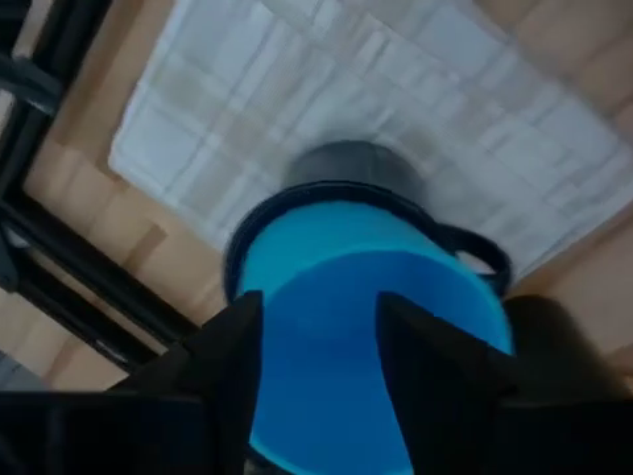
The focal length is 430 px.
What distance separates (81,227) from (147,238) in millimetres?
57

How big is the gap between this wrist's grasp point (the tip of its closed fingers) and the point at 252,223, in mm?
73

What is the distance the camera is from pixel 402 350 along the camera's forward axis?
89 mm

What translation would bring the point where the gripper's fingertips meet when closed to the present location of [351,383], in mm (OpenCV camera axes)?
(10, 34, 50)

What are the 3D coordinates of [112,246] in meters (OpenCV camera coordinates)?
(-0.158, 0.007, 0.320)

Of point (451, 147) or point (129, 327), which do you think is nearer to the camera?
point (451, 147)

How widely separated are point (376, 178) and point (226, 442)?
0.146m

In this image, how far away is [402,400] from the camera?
90mm

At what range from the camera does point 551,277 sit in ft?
0.906

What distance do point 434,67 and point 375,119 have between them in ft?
0.127

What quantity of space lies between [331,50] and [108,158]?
0.169 metres

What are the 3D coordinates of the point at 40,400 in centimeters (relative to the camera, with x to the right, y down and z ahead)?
(-2.3, 1.4, 3.4)

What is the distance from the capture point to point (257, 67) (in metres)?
0.232

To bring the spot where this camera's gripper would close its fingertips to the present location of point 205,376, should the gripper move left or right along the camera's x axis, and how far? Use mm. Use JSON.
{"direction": "left", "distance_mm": 20}

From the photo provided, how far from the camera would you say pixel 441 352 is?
0.073m

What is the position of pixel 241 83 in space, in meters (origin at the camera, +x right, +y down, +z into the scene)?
(-0.042, -0.086, 0.237)

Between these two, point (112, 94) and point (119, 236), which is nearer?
point (112, 94)

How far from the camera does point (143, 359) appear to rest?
0.351 metres

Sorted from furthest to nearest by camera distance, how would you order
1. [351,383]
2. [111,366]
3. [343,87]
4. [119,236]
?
[111,366] → [119,236] → [343,87] → [351,383]

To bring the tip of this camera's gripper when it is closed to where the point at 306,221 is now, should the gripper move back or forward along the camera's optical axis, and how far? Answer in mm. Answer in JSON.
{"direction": "forward", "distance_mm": 41}

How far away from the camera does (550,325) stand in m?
0.258

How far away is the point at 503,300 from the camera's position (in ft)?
0.947

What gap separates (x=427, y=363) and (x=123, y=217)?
28.3 centimetres

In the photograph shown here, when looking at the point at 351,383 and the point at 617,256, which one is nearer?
the point at 351,383

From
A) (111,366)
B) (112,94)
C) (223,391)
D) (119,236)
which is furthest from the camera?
(111,366)

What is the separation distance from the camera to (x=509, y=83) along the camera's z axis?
0.728ft

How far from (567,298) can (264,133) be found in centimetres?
21.8
